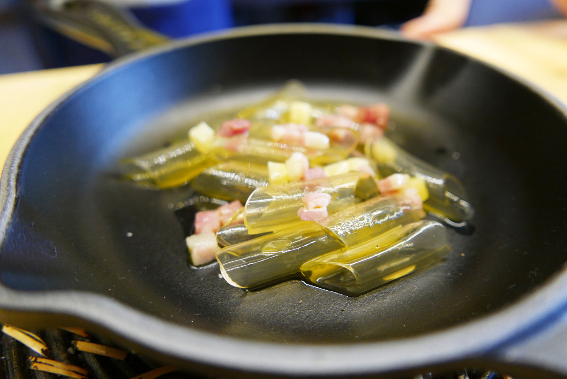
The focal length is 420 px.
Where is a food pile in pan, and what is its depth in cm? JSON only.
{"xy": [309, 195], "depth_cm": 12.5}
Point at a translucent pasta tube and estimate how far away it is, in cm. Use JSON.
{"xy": [379, 259], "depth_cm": 11.4}
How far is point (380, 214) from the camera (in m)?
0.125
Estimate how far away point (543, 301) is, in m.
0.081
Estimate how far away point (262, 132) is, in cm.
15.8
